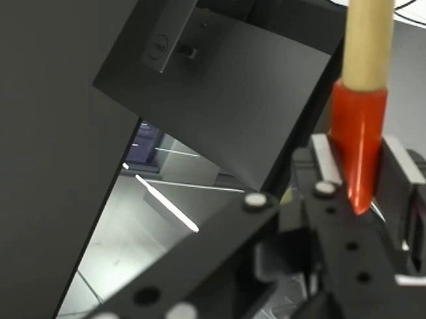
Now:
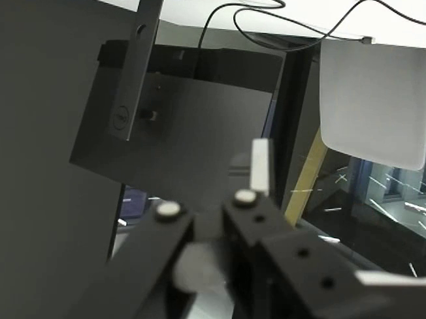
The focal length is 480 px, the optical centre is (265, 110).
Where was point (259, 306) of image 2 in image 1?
on the gripper
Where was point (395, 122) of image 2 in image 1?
out of view
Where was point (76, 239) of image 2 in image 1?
[80, 167]
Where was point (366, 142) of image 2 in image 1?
[400, 138]
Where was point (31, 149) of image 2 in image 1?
[55, 65]
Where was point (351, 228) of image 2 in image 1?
hidden
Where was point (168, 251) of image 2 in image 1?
on the gripper
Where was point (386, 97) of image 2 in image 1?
out of view
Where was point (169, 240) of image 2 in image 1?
on the gripper
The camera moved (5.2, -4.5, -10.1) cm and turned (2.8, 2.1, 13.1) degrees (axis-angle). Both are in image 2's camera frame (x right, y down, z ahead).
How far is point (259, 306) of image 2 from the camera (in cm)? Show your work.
In image 1: it moves with the camera, so can't triangulate
Depth by eye ≈ 10.6 cm
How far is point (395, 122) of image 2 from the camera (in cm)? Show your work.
In image 1: out of view, so can't triangulate
Depth by eye ≈ 173.4 cm
